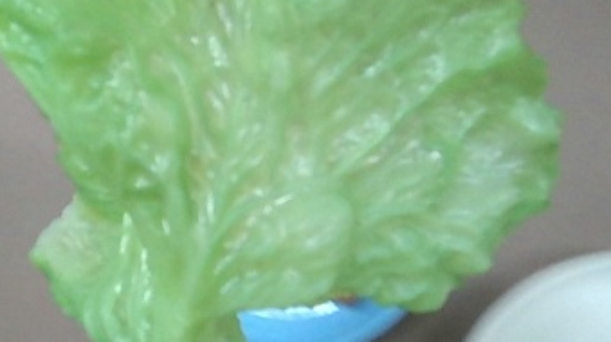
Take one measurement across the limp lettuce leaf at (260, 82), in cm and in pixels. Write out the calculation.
Actual size ≈ 8.8 cm
Opposite edges: (57, 138), (523, 10)
Size in pixels = √((523 - 57)² + (138 - 10)²) = 483 px
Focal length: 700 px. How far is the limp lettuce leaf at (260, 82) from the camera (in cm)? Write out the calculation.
Depth = focal length · actual size / size in pixels = 700 · 8.8 / 483 = 12.8 cm
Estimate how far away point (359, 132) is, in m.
0.128
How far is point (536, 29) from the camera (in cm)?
41.1
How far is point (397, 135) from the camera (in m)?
0.128
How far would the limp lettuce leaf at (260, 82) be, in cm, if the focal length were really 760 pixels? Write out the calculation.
Depth = focal length · actual size / size in pixels = 760 · 8.8 / 483 = 13.8 cm
